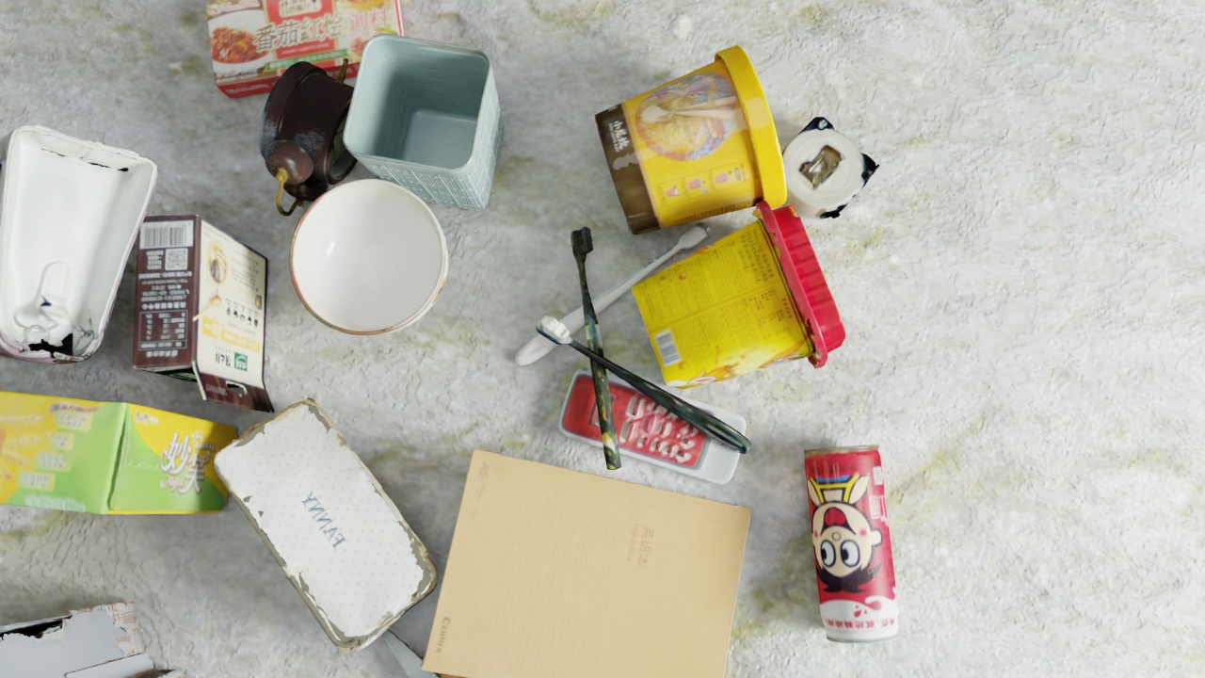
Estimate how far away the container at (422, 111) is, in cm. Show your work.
Edge pixels: (452, 46), (423, 200)
Real size ≈ 11.6 cm
Size in pixels = √((452 - 423)² + (200 - 46)²) = 157 px
Focal length ≈ 860 px
Depth = focal length × real size / size in pixels = 860 × 11.6 / 157 = 63.5 cm
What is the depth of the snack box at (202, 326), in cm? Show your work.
Edge pixels: (202, 219), (203, 399)
Real size ≈ 12.9 cm
Size in pixels = √((203 - 202)² + (399 - 219)²) = 180 px
Depth = focal length × real size / size in pixels = 860 × 12.9 / 180 = 61.6 cm
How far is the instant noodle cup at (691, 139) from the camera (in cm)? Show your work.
Edge pixels: (610, 177), (774, 122)
Real size ≈ 12.6 cm
Size in pixels = √((774 - 610)² + (177 - 122)²) = 173 px
Depth = focal length × real size / size in pixels = 860 × 12.6 / 173 = 62.6 cm
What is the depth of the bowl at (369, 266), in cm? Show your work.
Edge pixels: (289, 256), (448, 256)
Real size ≈ 11.9 cm
Size in pixels = 448 - 289 = 159 px
Depth = focal length × real size / size in pixels = 860 × 11.9 / 159 = 64.4 cm
